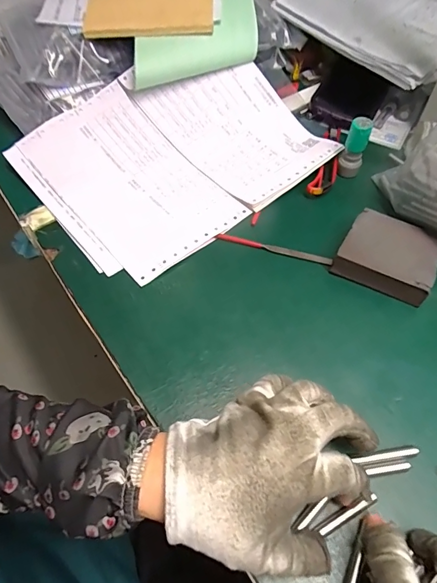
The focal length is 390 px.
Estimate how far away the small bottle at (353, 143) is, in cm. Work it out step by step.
Opposite edges: (363, 116), (344, 177)
True size ≈ 6.6 cm
Size in pixels = √((363 − 344)² + (177 − 116)²) = 64 px
Distance from the camera = focal length × true size ÷ size in pixels = 390 × 6.6 ÷ 64 = 40.2 cm
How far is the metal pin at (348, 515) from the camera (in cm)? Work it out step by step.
Opposite edges: (318, 533), (375, 494)
True size ≈ 4.4 cm
Size in pixels = √((375 − 318)² + (533 − 494)²) = 69 px
Distance from the camera = focal length × true size ÷ size in pixels = 390 × 4.4 ÷ 69 = 24.9 cm
